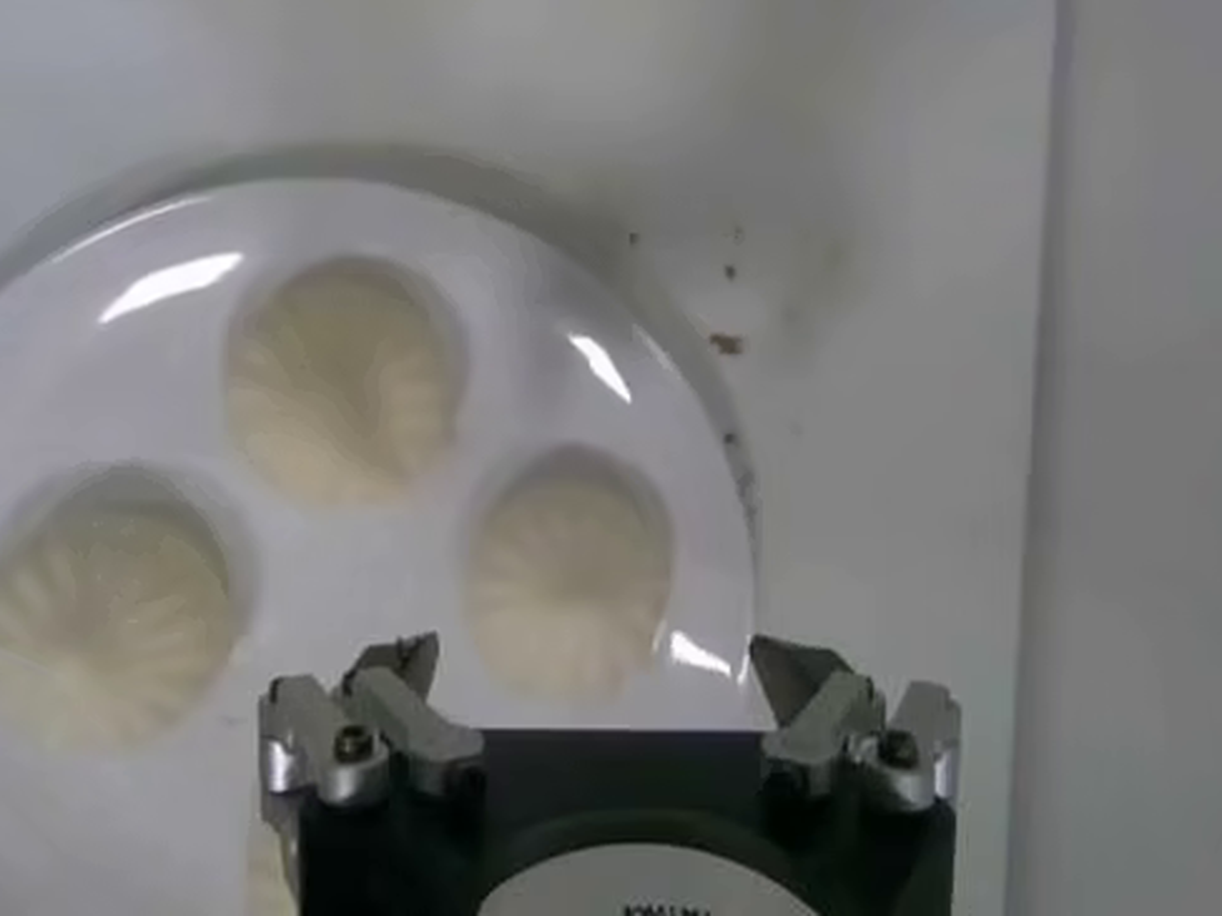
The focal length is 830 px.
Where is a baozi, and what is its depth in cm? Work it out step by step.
Pixel: (568, 570)
Edges: (568, 468), (568, 698)
Size in pixels = 698 - 468 = 230 px
Real size ~ 9.0 cm
Depth = focal length * real size / size in pixels = 830 * 9.0 / 230 = 32.5 cm
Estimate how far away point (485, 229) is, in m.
0.300
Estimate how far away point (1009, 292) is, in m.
0.361
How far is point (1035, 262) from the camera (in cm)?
36.3
